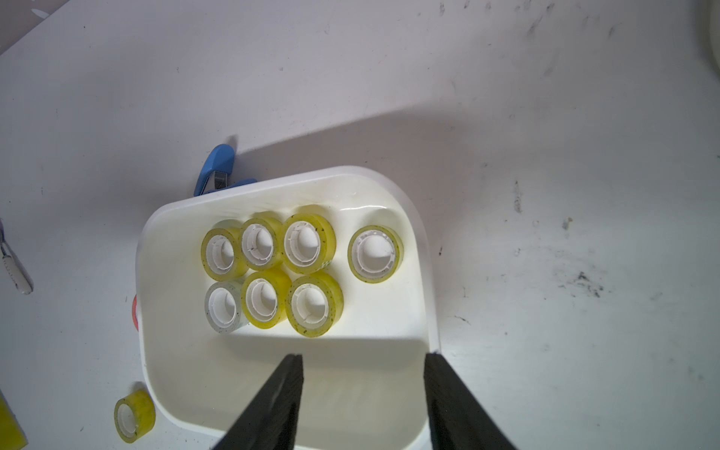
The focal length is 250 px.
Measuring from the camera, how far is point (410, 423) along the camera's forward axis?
0.151 m

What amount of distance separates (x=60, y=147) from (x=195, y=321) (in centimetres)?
36.4

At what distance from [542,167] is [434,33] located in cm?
12.6

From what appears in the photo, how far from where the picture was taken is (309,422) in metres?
0.182

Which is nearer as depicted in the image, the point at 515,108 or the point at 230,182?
the point at 515,108

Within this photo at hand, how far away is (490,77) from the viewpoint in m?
0.186

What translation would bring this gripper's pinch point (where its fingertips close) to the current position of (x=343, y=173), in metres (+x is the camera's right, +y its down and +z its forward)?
(-0.011, -0.079, 0.060)

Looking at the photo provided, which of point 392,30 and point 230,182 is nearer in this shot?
point 392,30

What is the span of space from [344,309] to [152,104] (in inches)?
13.03

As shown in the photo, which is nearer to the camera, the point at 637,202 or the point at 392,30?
the point at 637,202

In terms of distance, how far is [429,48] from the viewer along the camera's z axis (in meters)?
0.201

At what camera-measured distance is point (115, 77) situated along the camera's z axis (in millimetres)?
335

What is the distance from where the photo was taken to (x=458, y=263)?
19.2 cm

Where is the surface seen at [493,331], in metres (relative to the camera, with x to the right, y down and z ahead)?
(0.097, 0.074, 0.184)

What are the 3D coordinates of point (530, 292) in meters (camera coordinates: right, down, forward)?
(0.119, 0.046, 0.177)

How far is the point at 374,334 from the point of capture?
214 mm

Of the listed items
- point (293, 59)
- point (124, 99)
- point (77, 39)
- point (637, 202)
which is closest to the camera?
point (637, 202)

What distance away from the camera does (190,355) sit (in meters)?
0.244

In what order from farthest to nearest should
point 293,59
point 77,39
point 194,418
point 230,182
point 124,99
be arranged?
point 77,39, point 124,99, point 230,182, point 293,59, point 194,418

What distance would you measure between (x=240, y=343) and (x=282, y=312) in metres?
0.080

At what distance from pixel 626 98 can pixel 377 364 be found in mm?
246

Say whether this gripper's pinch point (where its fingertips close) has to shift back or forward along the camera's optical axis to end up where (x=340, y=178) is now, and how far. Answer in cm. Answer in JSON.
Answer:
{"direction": "forward", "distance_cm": 6.8}

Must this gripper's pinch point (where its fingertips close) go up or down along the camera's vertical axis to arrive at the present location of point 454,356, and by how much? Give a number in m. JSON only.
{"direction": "down", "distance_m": 0.044}

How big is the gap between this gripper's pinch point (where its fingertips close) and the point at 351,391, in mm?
133

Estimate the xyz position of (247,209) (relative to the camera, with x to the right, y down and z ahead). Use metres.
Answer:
(-0.103, -0.011, 0.230)

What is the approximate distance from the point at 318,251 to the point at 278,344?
103 millimetres

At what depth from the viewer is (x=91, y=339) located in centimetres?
34.7
